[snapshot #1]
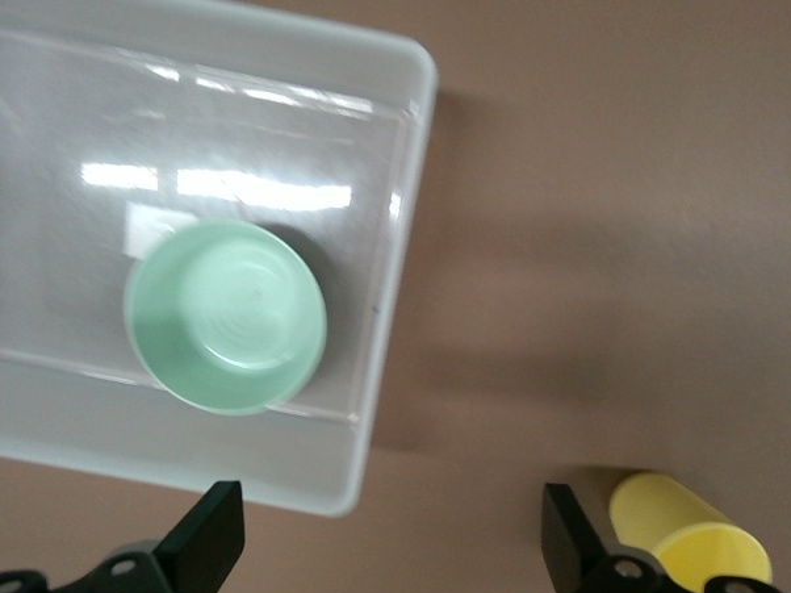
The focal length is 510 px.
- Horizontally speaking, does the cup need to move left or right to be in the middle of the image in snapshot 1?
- Right.
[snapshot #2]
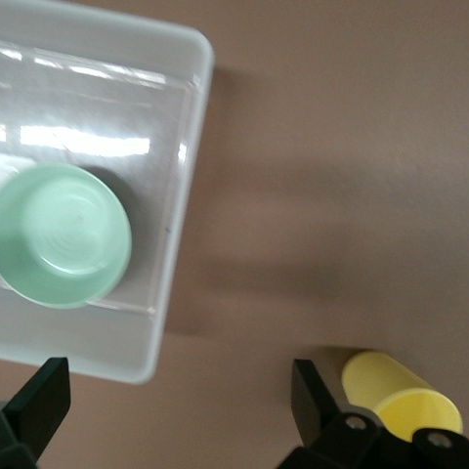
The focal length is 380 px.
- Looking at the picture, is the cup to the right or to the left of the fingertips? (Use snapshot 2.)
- Left.
